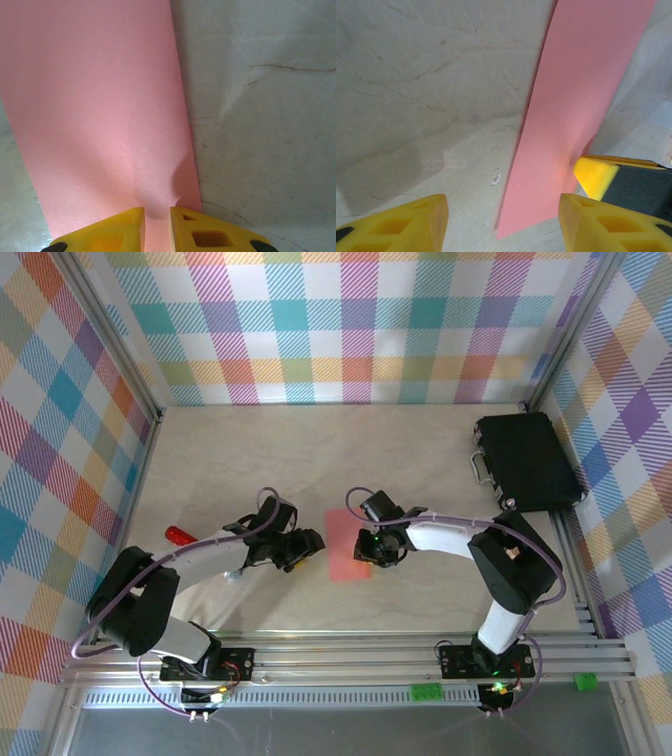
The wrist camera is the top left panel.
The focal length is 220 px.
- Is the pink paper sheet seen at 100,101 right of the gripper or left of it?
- left
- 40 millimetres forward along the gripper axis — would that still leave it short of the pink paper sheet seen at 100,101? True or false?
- false
